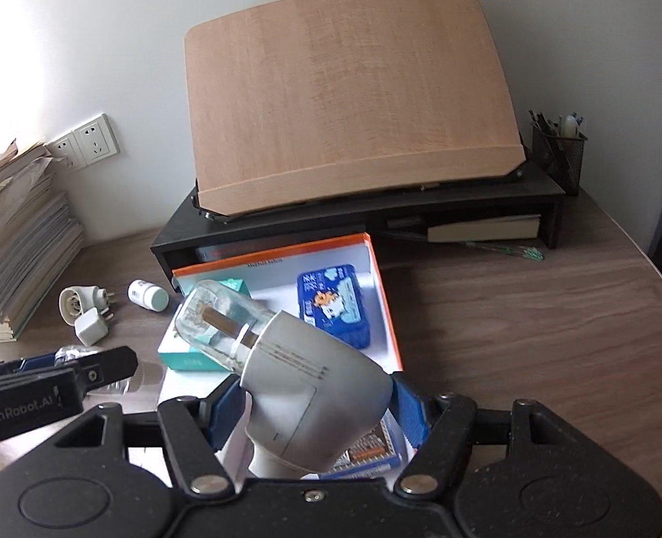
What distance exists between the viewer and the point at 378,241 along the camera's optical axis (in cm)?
44.6

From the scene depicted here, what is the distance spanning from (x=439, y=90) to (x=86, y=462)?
0.435 metres

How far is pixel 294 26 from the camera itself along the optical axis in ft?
1.206

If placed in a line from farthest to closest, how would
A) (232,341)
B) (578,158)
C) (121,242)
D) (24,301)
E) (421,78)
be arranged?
(121,242)
(24,301)
(578,158)
(421,78)
(232,341)

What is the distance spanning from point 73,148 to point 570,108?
89.0 centimetres

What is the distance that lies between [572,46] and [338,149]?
0.446 metres

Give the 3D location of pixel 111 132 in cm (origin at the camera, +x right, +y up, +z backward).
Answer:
(-38.6, 25.2, -51.8)

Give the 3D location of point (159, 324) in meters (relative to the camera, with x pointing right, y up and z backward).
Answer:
(-0.209, -0.065, -0.398)

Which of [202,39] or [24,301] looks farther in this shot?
[24,301]

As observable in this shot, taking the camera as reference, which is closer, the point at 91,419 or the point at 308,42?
the point at 91,419

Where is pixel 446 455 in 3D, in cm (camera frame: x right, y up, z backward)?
(2.4, -3.7, -6.3)

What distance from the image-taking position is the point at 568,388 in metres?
0.238

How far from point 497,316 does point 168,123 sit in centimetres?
55.3

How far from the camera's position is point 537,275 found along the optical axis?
1.138 feet

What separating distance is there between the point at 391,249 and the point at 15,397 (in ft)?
1.303

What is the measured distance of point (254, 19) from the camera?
370 millimetres

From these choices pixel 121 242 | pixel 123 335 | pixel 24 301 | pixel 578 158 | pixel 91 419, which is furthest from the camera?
pixel 121 242

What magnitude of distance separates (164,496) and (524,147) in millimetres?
432

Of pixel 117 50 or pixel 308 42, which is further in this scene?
pixel 117 50

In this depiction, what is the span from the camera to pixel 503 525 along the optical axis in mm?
40

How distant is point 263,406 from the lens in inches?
4.54

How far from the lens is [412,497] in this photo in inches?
2.01

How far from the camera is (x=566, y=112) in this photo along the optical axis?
1.511ft
